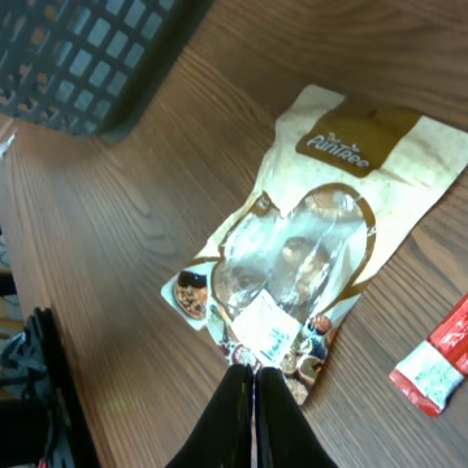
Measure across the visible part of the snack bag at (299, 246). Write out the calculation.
Actual span ≈ 21.8 cm
Edges: (225, 355), (395, 108)
Apparent span = √((395 - 225)² + (355 - 108)²) = 300 px
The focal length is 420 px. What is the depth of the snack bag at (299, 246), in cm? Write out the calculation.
Distance from the camera = focal length · actual span / apparent span = 420 · 21.8 / 300 = 30.5 cm
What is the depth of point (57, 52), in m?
0.41
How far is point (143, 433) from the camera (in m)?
0.39
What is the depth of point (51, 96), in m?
0.44
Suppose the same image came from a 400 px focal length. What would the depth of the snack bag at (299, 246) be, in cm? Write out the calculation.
Distance from the camera = focal length · actual span / apparent span = 400 · 21.8 / 300 = 29.1 cm
